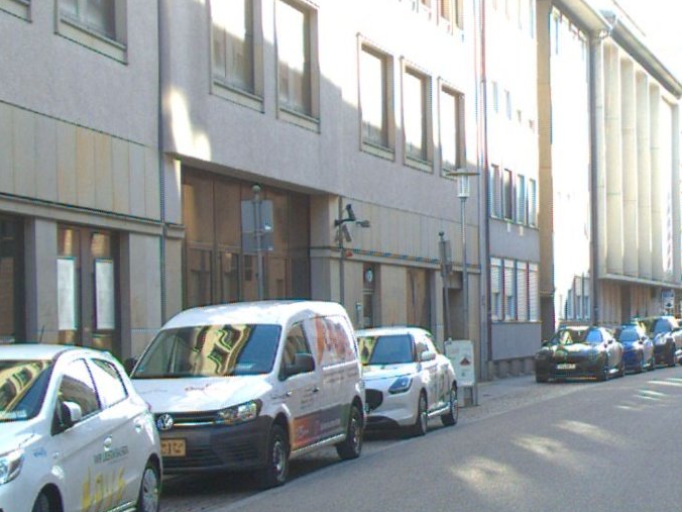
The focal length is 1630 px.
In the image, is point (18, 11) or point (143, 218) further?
point (143, 218)

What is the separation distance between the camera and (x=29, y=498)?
1079 centimetres

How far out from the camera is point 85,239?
2152 cm

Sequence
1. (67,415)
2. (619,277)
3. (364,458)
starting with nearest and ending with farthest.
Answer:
1. (67,415)
2. (364,458)
3. (619,277)

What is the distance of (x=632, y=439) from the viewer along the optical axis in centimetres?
2024

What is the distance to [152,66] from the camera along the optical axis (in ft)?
77.5

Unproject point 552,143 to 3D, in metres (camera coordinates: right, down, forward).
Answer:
(6.74, -3.43, 52.16)

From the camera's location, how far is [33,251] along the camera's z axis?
1979 centimetres

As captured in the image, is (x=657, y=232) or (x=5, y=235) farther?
(x=657, y=232)

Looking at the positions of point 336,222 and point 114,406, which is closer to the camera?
point 114,406

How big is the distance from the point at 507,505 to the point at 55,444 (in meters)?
3.98

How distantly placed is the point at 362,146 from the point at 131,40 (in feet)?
37.0

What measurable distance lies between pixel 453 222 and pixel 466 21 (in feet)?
17.3

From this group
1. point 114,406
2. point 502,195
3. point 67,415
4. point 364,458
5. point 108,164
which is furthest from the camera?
point 502,195

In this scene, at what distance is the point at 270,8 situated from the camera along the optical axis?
2822 centimetres

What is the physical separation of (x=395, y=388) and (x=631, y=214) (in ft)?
147

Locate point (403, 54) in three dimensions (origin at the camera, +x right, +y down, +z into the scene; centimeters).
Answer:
(138, -426, 3648)

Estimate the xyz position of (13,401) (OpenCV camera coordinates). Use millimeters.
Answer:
(-2677, 1155, 14030)

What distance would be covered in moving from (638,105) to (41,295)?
52.6 metres

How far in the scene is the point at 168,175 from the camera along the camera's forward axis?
2414 centimetres

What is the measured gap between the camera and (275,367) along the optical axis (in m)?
16.8

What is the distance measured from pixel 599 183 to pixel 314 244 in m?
29.2

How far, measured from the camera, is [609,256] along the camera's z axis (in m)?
62.4
